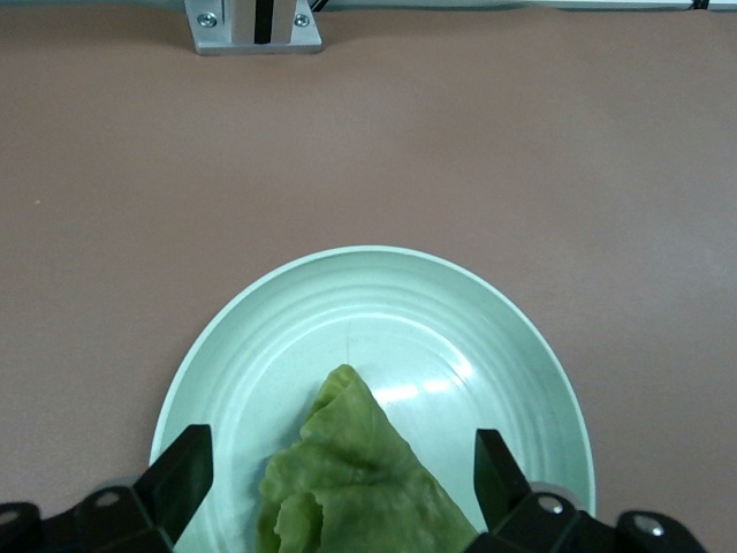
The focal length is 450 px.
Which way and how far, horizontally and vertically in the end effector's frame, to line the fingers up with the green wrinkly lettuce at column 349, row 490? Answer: right: 1 millimeter; down: 22 millimeters
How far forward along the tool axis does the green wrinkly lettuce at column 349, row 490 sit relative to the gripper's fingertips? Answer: 11 millimeters
